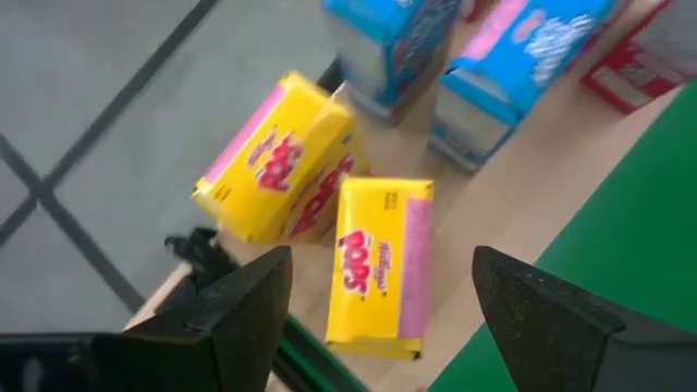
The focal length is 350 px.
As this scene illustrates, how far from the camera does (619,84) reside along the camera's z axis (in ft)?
0.764

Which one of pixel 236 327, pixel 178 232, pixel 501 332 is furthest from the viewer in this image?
pixel 178 232

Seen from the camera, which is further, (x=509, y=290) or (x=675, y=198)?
(x=675, y=198)

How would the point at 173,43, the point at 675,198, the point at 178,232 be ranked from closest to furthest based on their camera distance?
the point at 675,198 → the point at 178,232 → the point at 173,43

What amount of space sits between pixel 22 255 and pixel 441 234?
1.866m

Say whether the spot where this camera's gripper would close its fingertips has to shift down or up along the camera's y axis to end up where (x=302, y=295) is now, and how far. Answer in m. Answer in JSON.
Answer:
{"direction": "down", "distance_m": 0.054}

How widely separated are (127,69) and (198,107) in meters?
0.392

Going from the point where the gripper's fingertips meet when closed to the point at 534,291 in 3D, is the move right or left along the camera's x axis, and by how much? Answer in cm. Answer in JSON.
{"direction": "right", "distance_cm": 2.9}

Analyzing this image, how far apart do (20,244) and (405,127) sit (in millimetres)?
1861

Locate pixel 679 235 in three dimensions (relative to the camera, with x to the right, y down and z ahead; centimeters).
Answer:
(31.3, 3.5, 33.4)

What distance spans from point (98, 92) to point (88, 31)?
0.988ft

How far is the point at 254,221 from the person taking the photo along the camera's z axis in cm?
15.2

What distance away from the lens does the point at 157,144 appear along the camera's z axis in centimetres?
140.7

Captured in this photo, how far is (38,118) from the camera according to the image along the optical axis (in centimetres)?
152.0

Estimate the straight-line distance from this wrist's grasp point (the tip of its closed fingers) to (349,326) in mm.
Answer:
43

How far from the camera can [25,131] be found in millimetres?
1523

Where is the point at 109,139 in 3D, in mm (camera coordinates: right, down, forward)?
(-1002, -246, 1447)

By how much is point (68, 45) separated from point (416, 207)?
2.023m

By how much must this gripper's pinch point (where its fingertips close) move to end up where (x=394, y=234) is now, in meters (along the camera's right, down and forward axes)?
(0.007, -0.005, 0.030)

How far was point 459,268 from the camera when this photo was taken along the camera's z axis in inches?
10.01

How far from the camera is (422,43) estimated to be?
19.7cm

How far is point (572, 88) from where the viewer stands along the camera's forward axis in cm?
26.0

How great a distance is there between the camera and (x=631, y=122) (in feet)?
0.823

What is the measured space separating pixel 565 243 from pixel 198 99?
1.415 meters

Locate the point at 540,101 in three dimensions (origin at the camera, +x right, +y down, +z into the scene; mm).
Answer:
(142, -73, 262)

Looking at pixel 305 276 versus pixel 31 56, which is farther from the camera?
pixel 31 56
